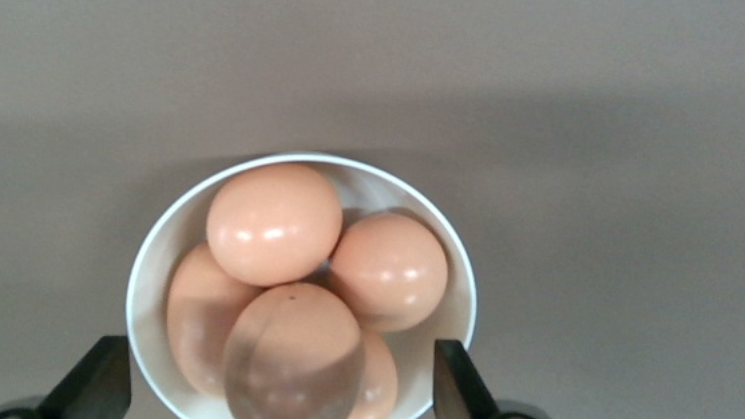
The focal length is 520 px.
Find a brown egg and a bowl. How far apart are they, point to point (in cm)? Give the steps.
Brown egg: pixel (389, 263), depth ≈ 17.0 cm
Bowl: pixel (368, 189), depth ≈ 18.8 cm
Offset in the image plane ≈ 2.4 cm
Depth offset = 18.8 - 17.0 = 1.8 cm
Distance = √(offset in the image plane² + depth offset²) = √(2.4² + 1.8²) = 3.0 cm
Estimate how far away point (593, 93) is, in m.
0.202
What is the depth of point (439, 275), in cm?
17.2
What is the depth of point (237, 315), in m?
0.175
